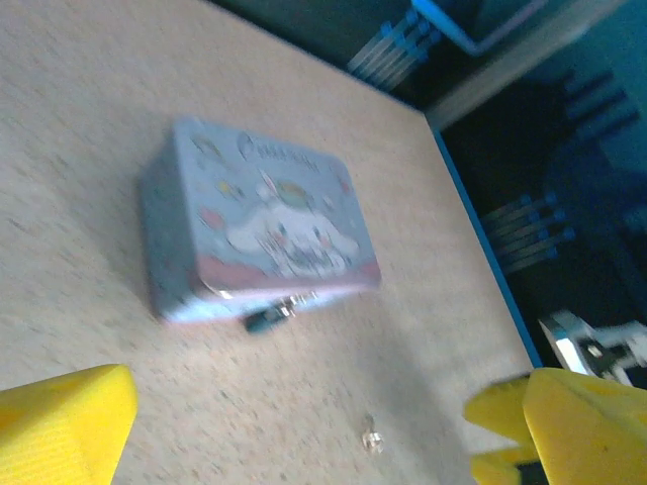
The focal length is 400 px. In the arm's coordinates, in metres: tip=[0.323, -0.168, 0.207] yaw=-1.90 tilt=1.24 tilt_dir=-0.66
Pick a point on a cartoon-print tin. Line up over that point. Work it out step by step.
Cartoon-print tin: at (253, 217)
Going straight down, the gripper lands at: (85, 463)
Error right in the image ≈ 0.035 m
Error up in the image ≈ 0.145 m
Image right, in the arm's axes = (cos(yaw), sin(yaw)) = (cos(-1.90), sin(-1.90)) = (-0.323, -0.946)
Image up, in the arm's axes = (-sin(yaw), cos(yaw)) = (0.946, -0.323)
Move = error right × image right + error up × image up = 0.035 × (-0.323, -0.946) + 0.145 × (0.946, -0.323) = (0.126, -0.080) m
Goal = tip + move = (0.323, -0.168) + (0.126, -0.080) = (0.449, -0.248) m
Length of the move = √(0.126² + (-0.080)²) = 0.149 m
Lined up already (within 0.02 m)? 0.149 ≥ 0.02, so no
